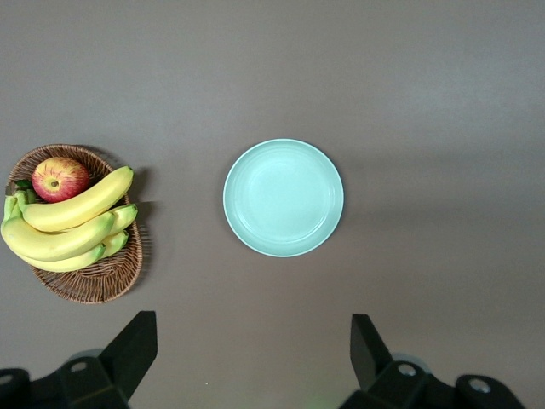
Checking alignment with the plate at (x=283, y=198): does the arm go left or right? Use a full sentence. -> For alignment with the plate, the direction of travel is right.
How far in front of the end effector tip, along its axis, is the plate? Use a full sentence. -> The approach depth from the fingertips to the plate is about 406 mm.
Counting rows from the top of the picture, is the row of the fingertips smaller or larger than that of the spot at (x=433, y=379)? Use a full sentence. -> The row number is smaller for the fingertips.
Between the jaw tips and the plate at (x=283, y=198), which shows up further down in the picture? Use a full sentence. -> In the picture, the jaw tips appear further down.
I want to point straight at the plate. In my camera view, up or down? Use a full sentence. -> To be aimed dead at the plate, I should move in my camera view up.
